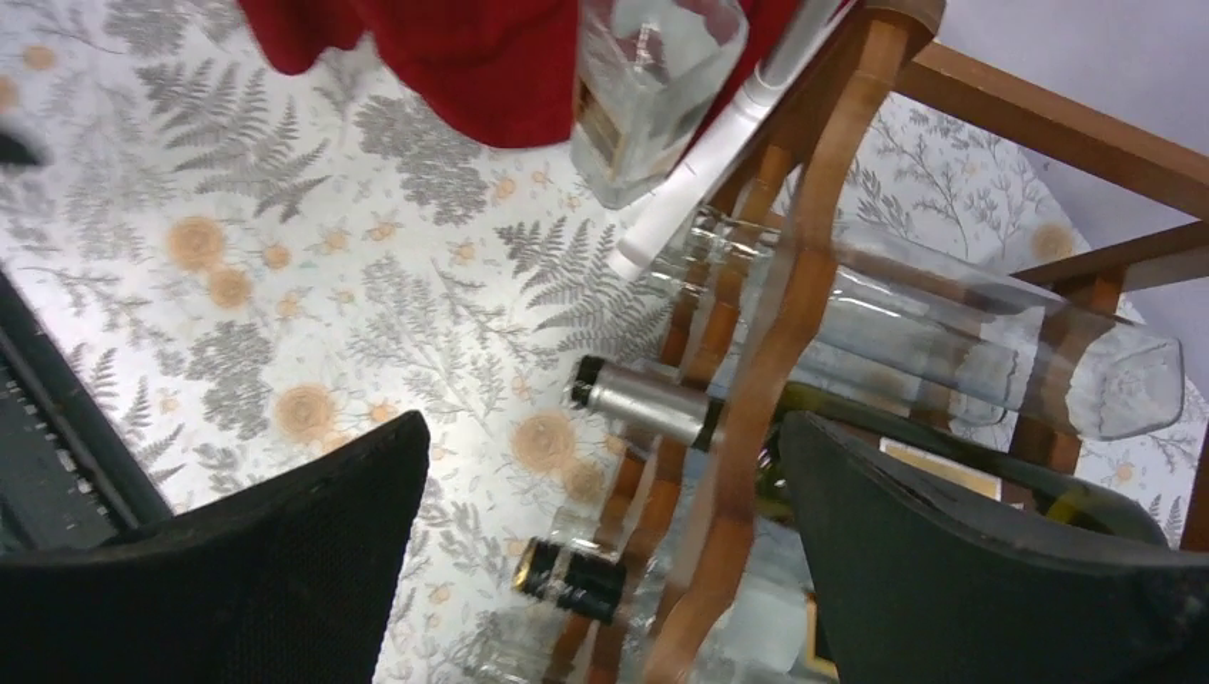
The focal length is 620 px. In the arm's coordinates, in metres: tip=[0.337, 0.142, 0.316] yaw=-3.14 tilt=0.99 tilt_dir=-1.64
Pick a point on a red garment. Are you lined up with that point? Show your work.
Red garment: at (481, 53)
Where the gripper would land if lowered straight down: (567, 420)
Error right in the picture ~ -0.061 m
Error up in the picture ~ 0.248 m
Picture right, in the arm's axes = (cos(yaw), sin(yaw)) = (cos(-3.14), sin(-3.14)) = (-1.000, -0.002)
Picture up, in the arm's axes = (-sin(yaw), cos(yaw)) = (0.002, -1.000)
Move = error right * picture right + error up * picture up = -0.061 * (-1.000, -0.002) + 0.248 * (0.002, -1.000) = (0.061, -0.248) m
Target = tip + move = (0.337, 0.142) + (0.061, -0.248) = (0.398, -0.106) m
Distance to move = sqrt(0.061**2 + (-0.248)**2) = 0.255 m
Lined up (within 0.02 m)? 0.255 >= 0.02, so no
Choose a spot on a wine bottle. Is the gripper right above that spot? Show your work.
Wine bottle: at (636, 398)
Where the gripper would land if lowered straight down: (567, 420)
Error right in the picture ~ 0.031 m
Error up in the picture ~ 0.012 m
Picture right, in the arm's axes = (cos(yaw), sin(yaw)) = (cos(-3.14), sin(-3.14)) = (-1.000, -0.002)
Picture up, in the arm's axes = (-sin(yaw), cos(yaw)) = (0.002, -1.000)
Move = error right * picture right + error up * picture up = 0.031 * (-1.000, -0.002) + 0.012 * (0.002, -1.000) = (-0.031, -0.012) m
Target = tip + move = (0.337, 0.142) + (-0.031, -0.012) = (0.306, 0.130) m
Distance to move = sqrt((-0.031)**2 + (-0.012)**2) = 0.033 m
Lined up (within 0.02 m)? 0.033 >= 0.02, so no
